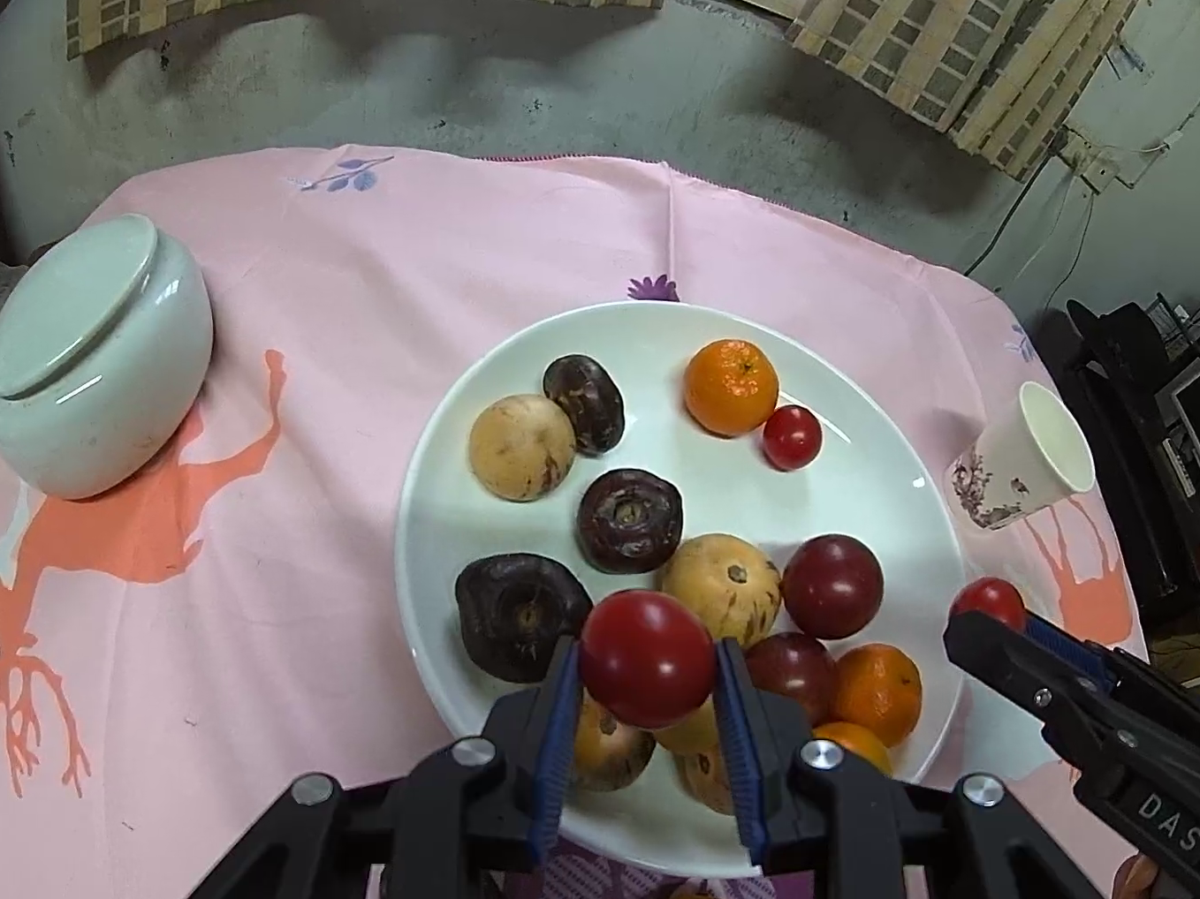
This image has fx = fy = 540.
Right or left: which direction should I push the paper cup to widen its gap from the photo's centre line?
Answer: right
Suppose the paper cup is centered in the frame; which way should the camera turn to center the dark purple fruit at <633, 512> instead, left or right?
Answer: left
